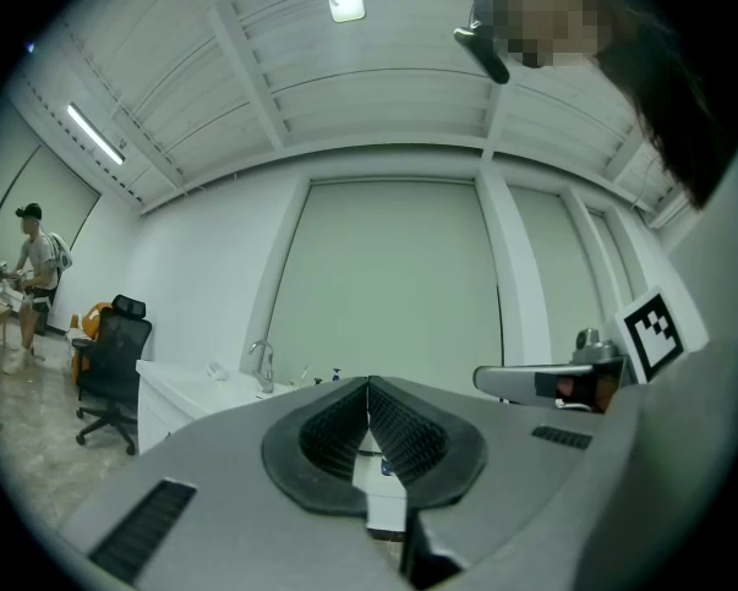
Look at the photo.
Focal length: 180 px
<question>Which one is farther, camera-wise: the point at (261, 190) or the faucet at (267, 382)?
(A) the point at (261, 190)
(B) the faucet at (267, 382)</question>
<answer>A</answer>
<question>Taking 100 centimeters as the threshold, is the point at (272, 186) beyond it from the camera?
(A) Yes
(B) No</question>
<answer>A</answer>
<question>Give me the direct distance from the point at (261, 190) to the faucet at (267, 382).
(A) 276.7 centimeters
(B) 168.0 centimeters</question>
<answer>B</answer>
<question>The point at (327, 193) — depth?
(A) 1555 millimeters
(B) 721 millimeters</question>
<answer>A</answer>
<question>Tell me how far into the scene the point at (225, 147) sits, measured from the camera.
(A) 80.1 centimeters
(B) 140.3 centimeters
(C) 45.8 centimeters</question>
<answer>B</answer>
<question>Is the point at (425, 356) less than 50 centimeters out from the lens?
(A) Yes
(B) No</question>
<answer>B</answer>
